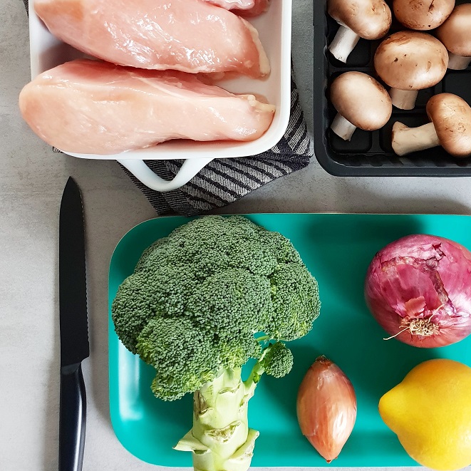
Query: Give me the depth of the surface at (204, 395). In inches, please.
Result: 20.9
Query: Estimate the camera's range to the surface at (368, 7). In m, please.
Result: 0.527
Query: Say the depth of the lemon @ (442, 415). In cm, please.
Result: 53.4
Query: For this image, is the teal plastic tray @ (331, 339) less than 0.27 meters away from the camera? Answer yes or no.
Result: No.
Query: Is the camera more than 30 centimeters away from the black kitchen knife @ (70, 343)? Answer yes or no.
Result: Yes.
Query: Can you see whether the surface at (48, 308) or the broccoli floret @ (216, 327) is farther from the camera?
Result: surface at (48, 308)
